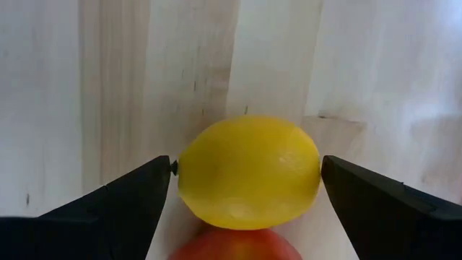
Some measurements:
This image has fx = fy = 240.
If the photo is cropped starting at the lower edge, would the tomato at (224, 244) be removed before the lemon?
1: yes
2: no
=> 1
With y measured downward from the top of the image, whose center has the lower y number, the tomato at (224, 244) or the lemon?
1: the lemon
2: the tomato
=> 1
